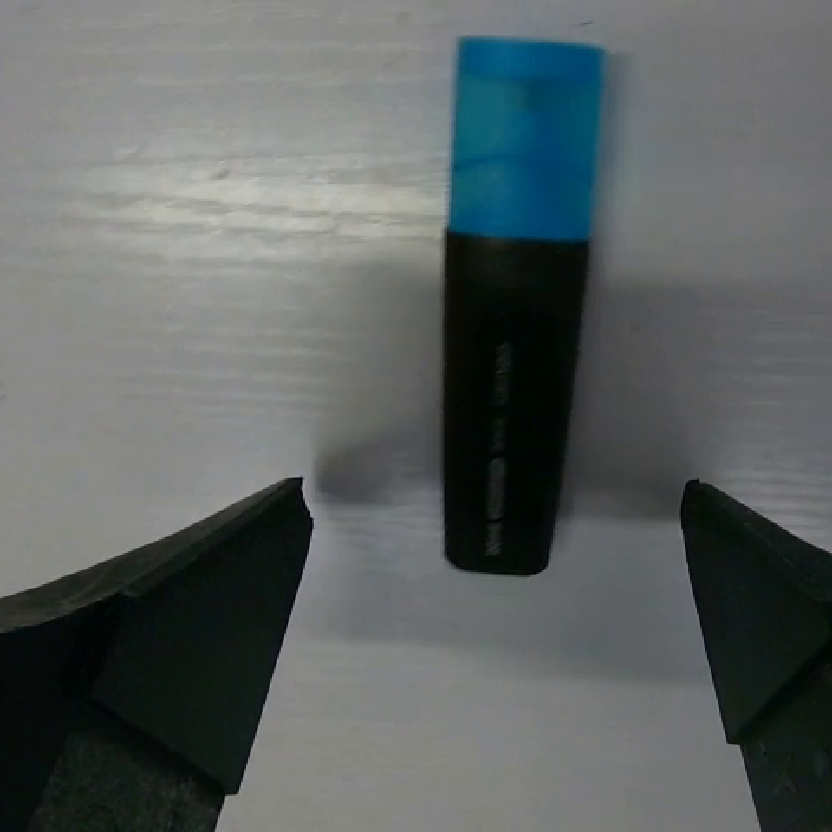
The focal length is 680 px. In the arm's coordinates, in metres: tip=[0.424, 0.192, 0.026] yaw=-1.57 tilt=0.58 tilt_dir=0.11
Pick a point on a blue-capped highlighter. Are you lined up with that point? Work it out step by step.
Blue-capped highlighter: at (526, 94)
Going straight down, the gripper lands at: (493, 498)
Gap right in the picture ≈ 0.008 m
Gap up in the picture ≈ 0.080 m
Picture right, in the arm's axes = (cos(yaw), sin(yaw)) = (cos(-1.57), sin(-1.57)) = (0.001, -1.000)
Picture up, in the arm's axes = (-sin(yaw), cos(yaw)) = (1.000, 0.001)
Move = gap right × picture right + gap up × picture up = 0.008 × (0.001, -1.000) + 0.080 × (1.000, 0.001) = (0.080, -0.008) m
Goal = tip + move = (0.424, 0.192) + (0.080, -0.008) = (0.504, 0.184) m
Distance to move = √(0.080² + (-0.008)²) = 0.080 m
Lined up (within 0.02 m)? 0.080 ≥ 0.02, so no
